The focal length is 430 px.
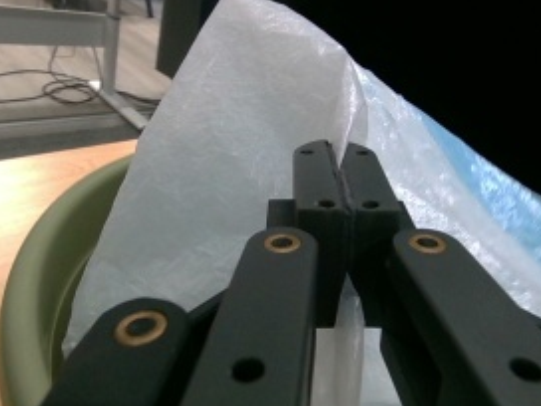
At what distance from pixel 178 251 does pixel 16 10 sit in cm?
191.5

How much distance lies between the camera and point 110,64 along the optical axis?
2.037 metres

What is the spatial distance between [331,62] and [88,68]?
248.8cm

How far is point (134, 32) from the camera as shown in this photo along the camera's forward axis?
3104 millimetres

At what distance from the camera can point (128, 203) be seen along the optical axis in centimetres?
17.0

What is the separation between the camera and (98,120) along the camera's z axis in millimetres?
1947

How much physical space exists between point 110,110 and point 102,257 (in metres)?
2.034

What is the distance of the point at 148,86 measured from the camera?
93.82 inches

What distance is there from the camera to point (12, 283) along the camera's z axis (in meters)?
0.136

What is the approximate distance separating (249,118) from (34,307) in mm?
95

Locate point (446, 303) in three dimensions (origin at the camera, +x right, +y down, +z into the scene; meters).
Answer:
(0.025, 0.014, 0.060)

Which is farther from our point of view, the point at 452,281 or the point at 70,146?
the point at 70,146

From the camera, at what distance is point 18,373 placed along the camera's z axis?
11.4cm

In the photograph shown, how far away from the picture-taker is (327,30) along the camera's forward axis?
1559 mm

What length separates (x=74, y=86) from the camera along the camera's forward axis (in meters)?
2.137

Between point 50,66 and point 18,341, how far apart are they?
2477 mm

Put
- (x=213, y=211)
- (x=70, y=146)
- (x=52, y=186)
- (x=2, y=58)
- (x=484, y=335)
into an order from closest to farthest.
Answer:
(x=484, y=335) < (x=213, y=211) < (x=52, y=186) < (x=70, y=146) < (x=2, y=58)

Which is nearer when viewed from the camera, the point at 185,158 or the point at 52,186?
the point at 185,158

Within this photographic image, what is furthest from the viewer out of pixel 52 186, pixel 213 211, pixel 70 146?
pixel 70 146

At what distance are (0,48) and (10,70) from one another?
27.4 centimetres

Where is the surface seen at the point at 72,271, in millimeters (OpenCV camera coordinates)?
(-78, 27, 178)

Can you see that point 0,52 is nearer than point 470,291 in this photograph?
No

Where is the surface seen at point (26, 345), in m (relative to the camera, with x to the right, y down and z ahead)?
(-0.064, 0.038, 0.120)
